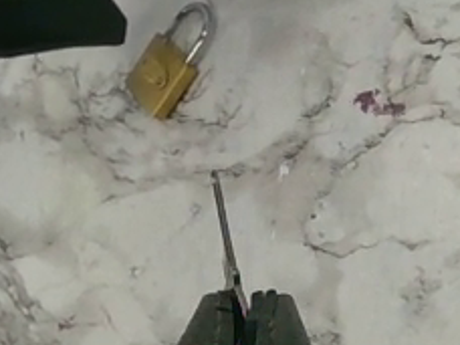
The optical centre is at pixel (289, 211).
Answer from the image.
quick one: x, y, z of the brass padlock from the camera in cm? axes x right, y down, z forward.
-6.0, -6.6, 38.3

